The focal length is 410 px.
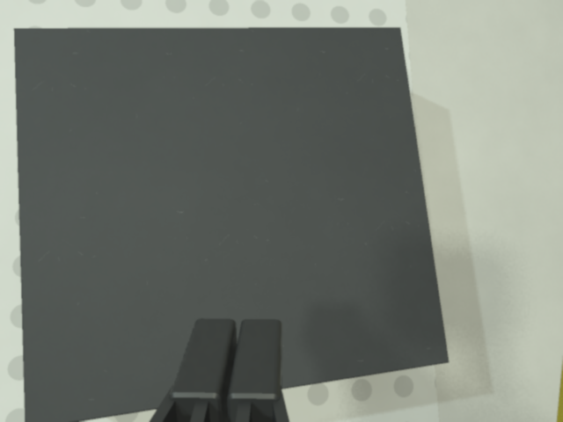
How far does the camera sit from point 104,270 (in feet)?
0.499

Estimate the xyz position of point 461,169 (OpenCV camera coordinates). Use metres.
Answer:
(0.101, -0.023, 0.231)

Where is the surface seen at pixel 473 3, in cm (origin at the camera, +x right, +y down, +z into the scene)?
(11.6, -12.4, 24.7)

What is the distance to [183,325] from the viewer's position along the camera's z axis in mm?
154

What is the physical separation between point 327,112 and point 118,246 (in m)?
0.100

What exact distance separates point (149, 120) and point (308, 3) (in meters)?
0.124

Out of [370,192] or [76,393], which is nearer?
[76,393]

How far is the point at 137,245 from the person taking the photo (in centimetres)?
15.5

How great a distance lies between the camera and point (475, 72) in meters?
0.241

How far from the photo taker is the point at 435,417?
8.25 inches

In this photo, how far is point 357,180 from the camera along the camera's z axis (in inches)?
6.82

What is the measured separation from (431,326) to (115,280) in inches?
4.99

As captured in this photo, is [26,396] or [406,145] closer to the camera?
[26,396]

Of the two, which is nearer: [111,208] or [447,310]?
[111,208]

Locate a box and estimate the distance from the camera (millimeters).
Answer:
(215,207), 162 millimeters

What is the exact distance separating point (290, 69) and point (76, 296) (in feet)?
0.405

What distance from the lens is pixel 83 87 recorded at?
0.160 meters

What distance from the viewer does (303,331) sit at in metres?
0.161
